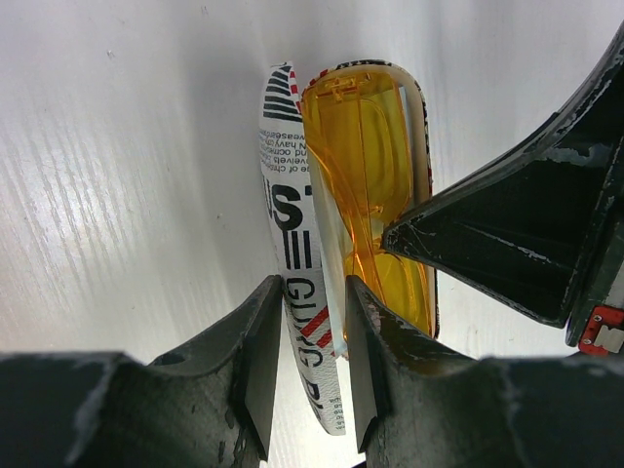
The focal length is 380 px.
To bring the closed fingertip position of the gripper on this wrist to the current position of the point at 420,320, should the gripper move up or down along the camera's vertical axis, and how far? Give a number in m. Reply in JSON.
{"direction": "down", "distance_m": 0.026}

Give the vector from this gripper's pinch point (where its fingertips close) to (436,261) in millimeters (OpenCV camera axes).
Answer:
(54, -7, 17)

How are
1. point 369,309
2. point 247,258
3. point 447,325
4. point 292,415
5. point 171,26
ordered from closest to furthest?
point 369,309 → point 171,26 → point 247,258 → point 292,415 → point 447,325

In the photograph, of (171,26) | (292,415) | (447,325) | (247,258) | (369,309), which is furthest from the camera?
(447,325)

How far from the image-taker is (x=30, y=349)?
0.17m

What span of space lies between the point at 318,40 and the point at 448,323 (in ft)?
0.64

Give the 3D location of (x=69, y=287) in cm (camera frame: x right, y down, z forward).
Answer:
(-10.9, 2.4, 16.6)

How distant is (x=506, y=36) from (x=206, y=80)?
178 millimetres

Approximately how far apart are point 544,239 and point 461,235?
0.099 ft

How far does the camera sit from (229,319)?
0.319ft

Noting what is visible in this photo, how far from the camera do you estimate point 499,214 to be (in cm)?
13.9

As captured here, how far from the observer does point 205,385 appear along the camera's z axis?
0.05 metres

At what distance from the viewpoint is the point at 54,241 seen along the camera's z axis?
0.16 m

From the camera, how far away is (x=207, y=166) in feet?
0.58

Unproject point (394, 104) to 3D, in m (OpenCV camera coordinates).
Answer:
(0.034, -0.057, 0.168)

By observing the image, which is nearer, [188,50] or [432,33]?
[188,50]

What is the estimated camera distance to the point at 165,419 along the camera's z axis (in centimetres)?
4.2

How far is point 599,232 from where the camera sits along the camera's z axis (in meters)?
0.11

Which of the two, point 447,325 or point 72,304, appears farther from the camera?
point 447,325

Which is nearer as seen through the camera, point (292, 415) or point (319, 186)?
point (319, 186)

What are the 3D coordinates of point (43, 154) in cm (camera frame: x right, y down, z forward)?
(-11.0, -3.2, 15.1)

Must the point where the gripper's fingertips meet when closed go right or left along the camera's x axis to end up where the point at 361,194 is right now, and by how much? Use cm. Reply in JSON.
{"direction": "right", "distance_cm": 2.2}

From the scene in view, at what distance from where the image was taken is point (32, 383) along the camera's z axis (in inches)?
1.29

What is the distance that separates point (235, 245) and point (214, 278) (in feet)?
0.07

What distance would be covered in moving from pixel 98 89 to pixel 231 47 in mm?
58

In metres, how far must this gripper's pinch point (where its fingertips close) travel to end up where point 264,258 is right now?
0.06

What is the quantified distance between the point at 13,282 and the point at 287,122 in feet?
0.45
